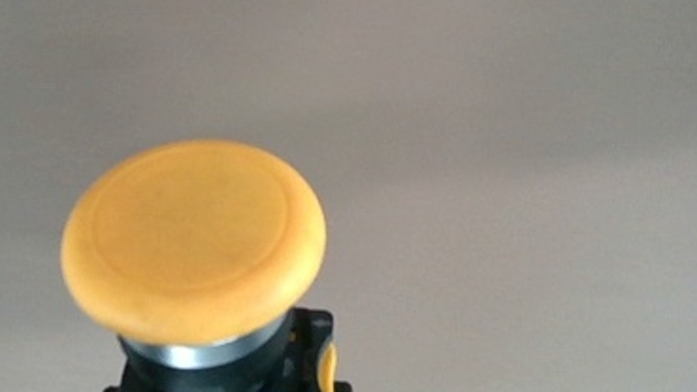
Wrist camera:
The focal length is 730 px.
Check whether the width of the yellow-capped button @ x=193, y=244 is under 6 centimetres. Answer yes or no. Answer: yes
Work out how far the yellow-capped button @ x=193, y=244 is from the camera's viewpoint. Answer: roughly 10.3 centimetres
